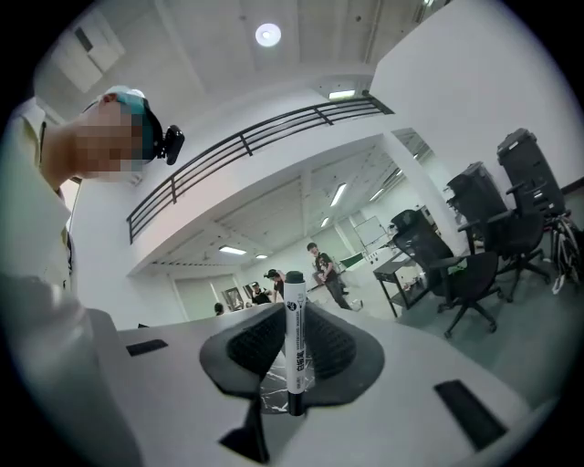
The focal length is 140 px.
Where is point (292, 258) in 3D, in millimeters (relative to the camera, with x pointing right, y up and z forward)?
(-70, -1317, 7122)

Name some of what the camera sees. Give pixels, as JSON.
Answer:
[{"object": "marker", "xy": [295, 343]}]

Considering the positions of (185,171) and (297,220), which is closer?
(185,171)

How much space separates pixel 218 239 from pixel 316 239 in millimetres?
5108

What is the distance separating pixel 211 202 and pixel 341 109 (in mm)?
3142

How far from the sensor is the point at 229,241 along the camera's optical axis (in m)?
3.658

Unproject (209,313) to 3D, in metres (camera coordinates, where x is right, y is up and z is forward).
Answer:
(-2.675, -2.537, 3.619)

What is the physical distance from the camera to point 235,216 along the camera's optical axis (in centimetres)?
274.2

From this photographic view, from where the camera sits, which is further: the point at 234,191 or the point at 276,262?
the point at 276,262

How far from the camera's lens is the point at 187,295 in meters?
3.139

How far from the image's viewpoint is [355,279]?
3931 millimetres

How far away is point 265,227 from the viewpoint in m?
4.144

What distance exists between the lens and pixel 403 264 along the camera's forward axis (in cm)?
144.2

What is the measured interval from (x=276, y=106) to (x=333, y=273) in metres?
3.942

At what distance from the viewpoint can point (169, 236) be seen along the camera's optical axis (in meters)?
1.678

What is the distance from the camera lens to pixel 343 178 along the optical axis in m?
3.539

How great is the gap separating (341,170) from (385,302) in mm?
3169

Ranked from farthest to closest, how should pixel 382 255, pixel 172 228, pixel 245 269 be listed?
pixel 245 269 > pixel 382 255 > pixel 172 228
